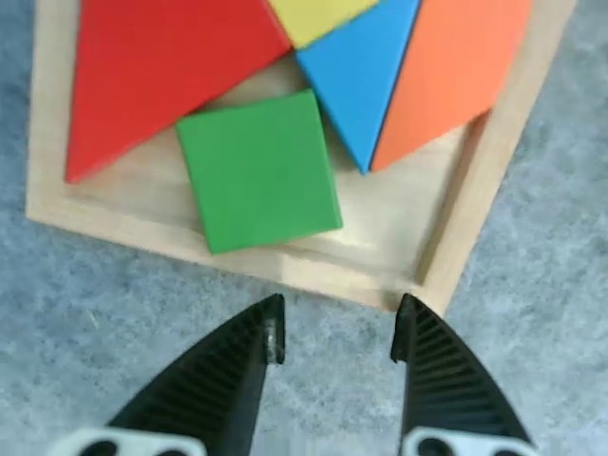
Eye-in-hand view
<question>depth from camera for pixel (469, 200)
Report lengths in inches.</question>
<answer>approx. 4.5 inches</answer>
<question>Which lies at a shorter distance from the camera: pixel (48, 155) or pixel (73, 342)?</question>
<answer>pixel (48, 155)</answer>
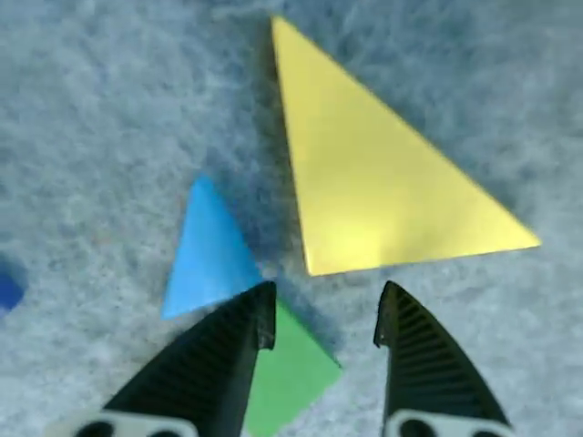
<question>depth from camera for pixel (270, 151)
Report lengths in inches.</question>
<answer>approx. 4.5 inches</answer>
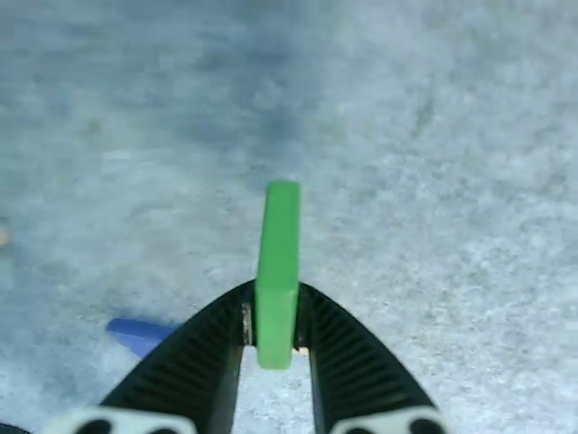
<question>depth from camera for pixel (525, 301)
Report lengths in inches.</question>
<answer>approx. 6.1 inches</answer>
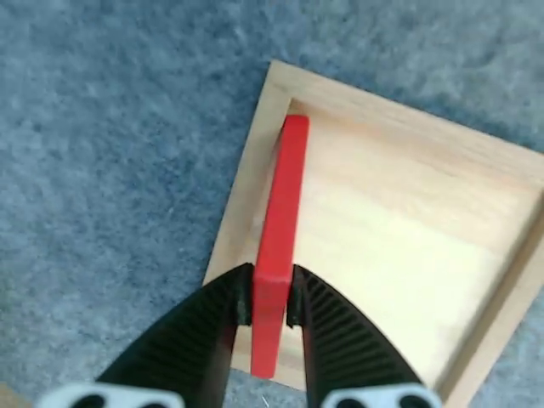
<question>depth from camera for pixel (479, 315)
Report lengths in inches.</question>
<answer>approx. 6.1 inches</answer>
